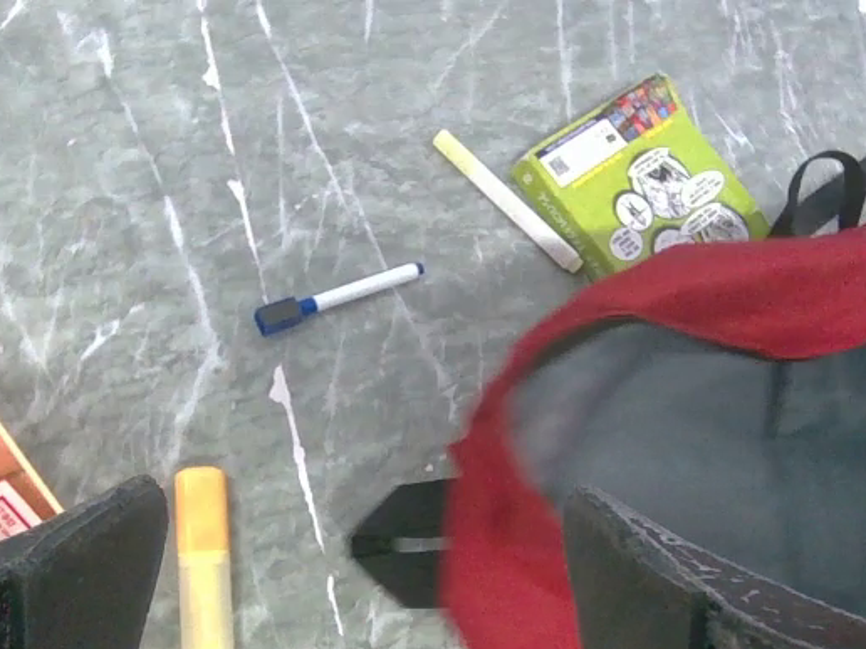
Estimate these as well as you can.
Q1. To centre the green booklet at x=638, y=173 in the frame, would a right or left pan of the camera help?
A1. right

Q2. If the wrist camera were rolled a half turn about its viewing axis before the shot, which side of the cream stick at x=506, y=200 would the yellow marker at x=203, y=596 appear on, left or right?
A2. right

Q3. If a loop walks image rows from top to bottom, which of the blue-capped pen at x=336, y=297 or the yellow marker at x=203, y=596 does it hit last?
A3. the yellow marker

Q4. If you swept your gaze across the photo from one side edge to the other, which edge, right or left, should you start from to reach the green booklet at x=638, y=173 as early as possible?
A4. right

Q5. The yellow marker at x=203, y=596 lands on which side, right or left, if the image is flipped side-to-side?
A5. right

